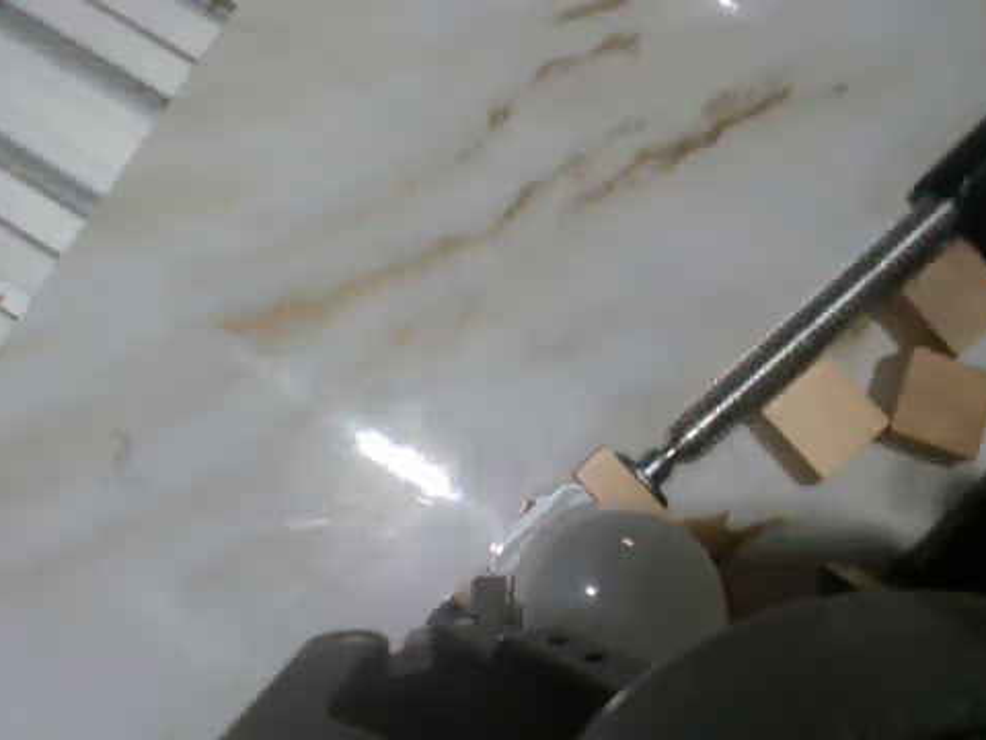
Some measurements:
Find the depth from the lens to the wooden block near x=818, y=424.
31.7 cm

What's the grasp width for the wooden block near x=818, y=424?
3.8 cm

